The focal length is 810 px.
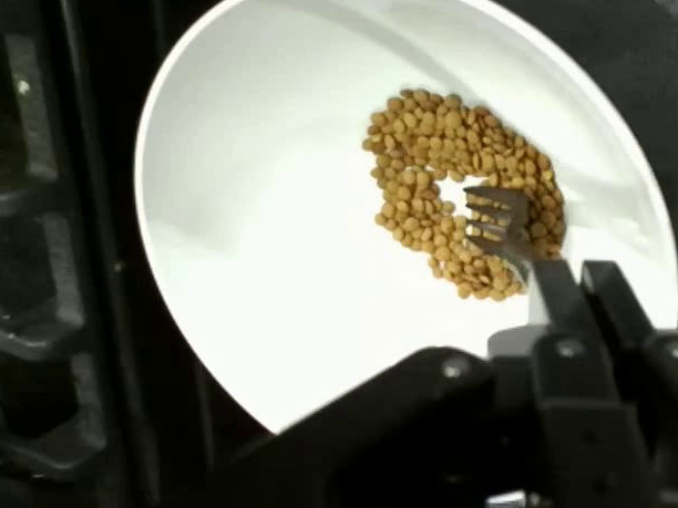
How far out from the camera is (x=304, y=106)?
27.0 cm

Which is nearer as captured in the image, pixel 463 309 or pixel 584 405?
pixel 584 405

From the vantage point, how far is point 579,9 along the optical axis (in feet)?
0.832

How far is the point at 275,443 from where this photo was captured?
10.4 cm

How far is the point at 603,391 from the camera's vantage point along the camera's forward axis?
0.360 ft

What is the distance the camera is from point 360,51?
0.253 metres

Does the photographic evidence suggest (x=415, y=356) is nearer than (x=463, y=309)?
Yes

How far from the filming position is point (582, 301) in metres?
0.143

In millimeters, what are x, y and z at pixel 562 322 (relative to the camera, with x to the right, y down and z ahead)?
(38, 12, 135)

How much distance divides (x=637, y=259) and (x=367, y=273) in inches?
4.12

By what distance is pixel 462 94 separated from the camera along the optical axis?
0.262 metres

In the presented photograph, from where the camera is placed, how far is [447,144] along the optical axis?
0.271 meters

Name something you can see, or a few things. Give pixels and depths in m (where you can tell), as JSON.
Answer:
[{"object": "white bowl", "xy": [247, 167], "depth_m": 0.279}, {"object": "fork", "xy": [502, 216]}]

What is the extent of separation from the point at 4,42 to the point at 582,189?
0.181 meters

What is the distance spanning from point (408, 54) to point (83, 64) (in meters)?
0.101

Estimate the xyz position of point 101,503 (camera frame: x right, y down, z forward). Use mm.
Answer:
(-94, 100, 344)

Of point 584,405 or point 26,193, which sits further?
point 26,193

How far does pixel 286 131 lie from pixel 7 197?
89 mm
